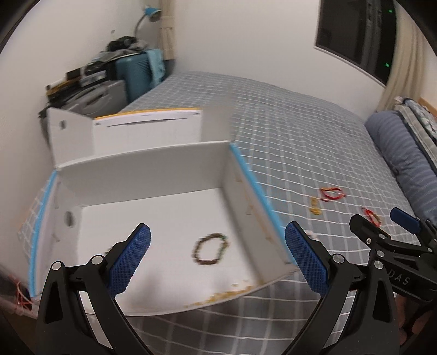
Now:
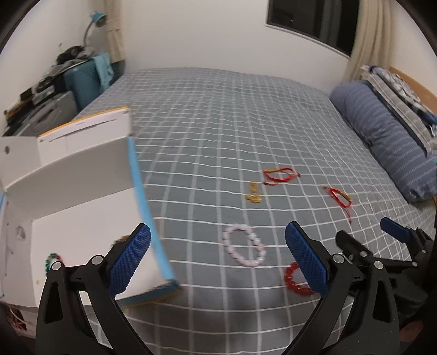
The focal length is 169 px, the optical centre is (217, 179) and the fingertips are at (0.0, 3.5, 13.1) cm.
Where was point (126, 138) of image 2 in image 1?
[228, 143]
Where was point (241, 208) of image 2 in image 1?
[306, 217]
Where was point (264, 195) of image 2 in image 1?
[322, 209]
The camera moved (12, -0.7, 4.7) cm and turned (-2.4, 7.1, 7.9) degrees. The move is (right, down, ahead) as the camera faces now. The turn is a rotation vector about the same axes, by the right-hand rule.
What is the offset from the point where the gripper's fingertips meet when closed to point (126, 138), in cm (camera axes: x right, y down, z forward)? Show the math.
Match in image 1: (228, 143)
Lens distortion: too large to triangulate
Estimated depth ≈ 23.7 cm
Right of the camera ≈ -14.5 cm
Down from the camera ≈ -6.6 cm
From the fingertips = (right, down, depth) - fingertips = (-14.5, -6.6, 23.7) - (0.0, 3.5, 13.1) = (-14.5, -10.1, 10.6) cm
Between the fingers? no
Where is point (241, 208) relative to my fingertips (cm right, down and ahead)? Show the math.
Match in image 1: (306, 217)
Lens distortion: too large to triangulate
Estimated depth ≈ 30.4 cm
Right of the camera ≈ 4.4 cm
Down from the camera ≈ 5.4 cm
From the fingertips = (right, down, depth) - fingertips = (4.4, 5.4, 30.4) - (0.0, 3.5, 13.1) = (4.4, 1.9, 17.3) cm
Between the fingers? no
